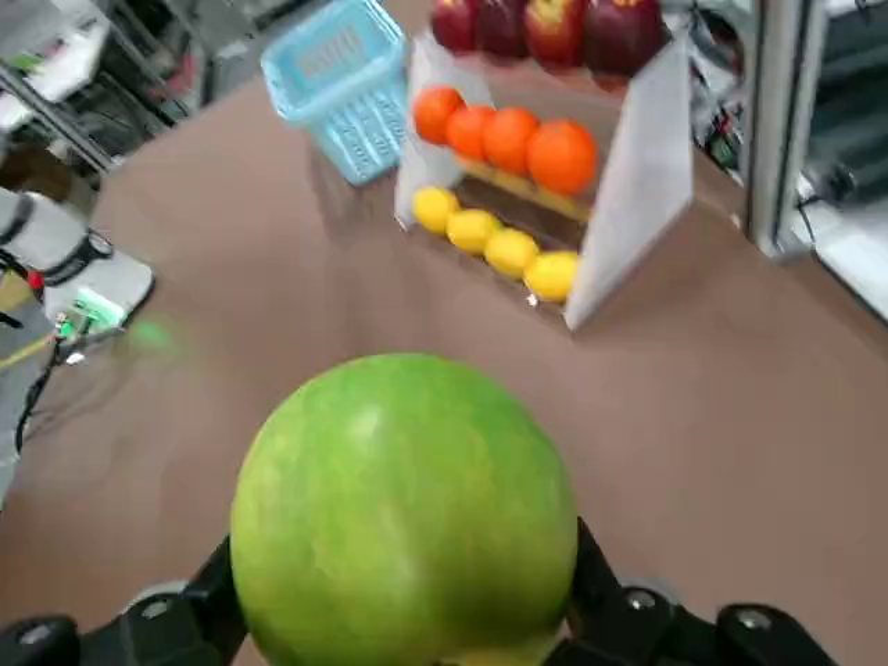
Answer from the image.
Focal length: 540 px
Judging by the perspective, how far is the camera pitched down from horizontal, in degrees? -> 49 degrees
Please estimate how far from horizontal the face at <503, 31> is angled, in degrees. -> 71 degrees
